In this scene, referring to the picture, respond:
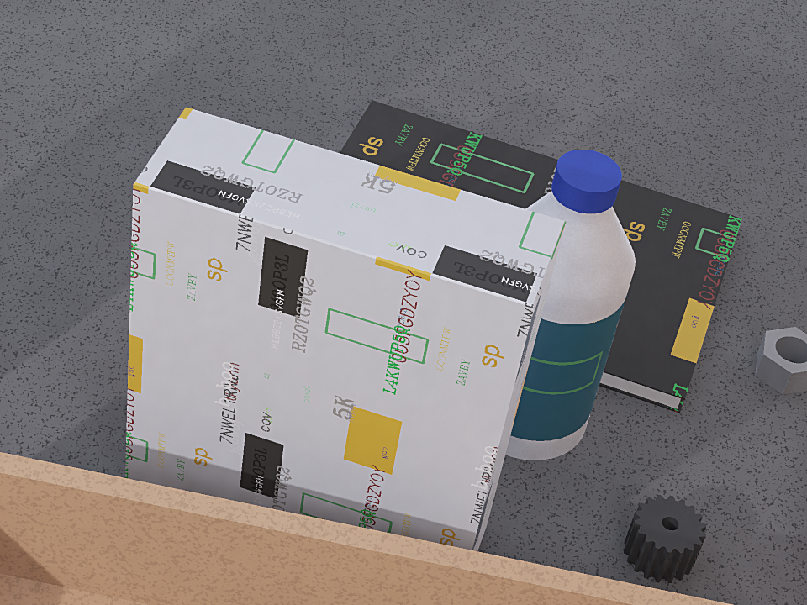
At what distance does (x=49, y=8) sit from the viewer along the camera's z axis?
3.600 feet

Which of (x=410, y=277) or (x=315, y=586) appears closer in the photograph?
(x=410, y=277)

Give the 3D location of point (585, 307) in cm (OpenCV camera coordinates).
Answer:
(8.4, 0.3, 80.4)

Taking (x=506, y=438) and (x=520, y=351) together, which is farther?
(x=506, y=438)

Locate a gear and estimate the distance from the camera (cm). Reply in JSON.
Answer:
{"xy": [664, 539], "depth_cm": 82.2}

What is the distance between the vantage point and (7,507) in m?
0.750

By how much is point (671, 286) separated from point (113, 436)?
0.323 m

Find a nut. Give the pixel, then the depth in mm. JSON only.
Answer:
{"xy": [779, 367], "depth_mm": 928}

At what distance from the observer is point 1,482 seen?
73.9 centimetres

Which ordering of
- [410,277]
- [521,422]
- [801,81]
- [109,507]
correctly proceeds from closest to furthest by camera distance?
[410,277] → [109,507] → [521,422] → [801,81]

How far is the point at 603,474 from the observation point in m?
0.878

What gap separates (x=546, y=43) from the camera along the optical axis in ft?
3.743

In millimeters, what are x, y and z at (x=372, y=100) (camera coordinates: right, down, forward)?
(-19, -123, 1054)

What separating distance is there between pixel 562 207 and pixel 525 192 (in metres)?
0.220

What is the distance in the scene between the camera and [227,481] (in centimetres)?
79.3

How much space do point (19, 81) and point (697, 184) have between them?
41.4 centimetres

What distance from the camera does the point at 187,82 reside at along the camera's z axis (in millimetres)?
1062

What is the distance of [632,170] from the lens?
1057 mm

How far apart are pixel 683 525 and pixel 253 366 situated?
0.764 feet
